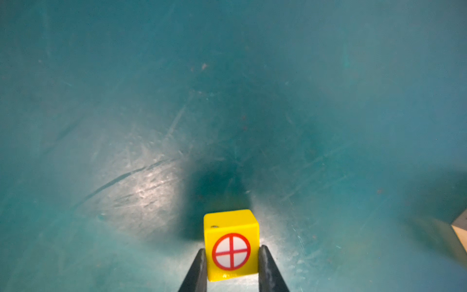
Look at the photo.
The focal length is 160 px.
The breadth of the yellow cube @ <232, 227> is about 0.027 meters.
The camera sees the yellow cube @ <232, 227> at a depth of 0.082 meters.
